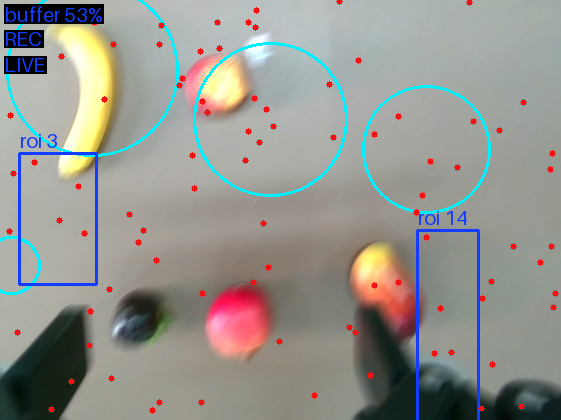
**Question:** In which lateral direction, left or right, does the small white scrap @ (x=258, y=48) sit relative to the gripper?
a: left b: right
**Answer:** b

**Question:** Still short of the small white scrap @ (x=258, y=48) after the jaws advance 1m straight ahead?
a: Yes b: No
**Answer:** b

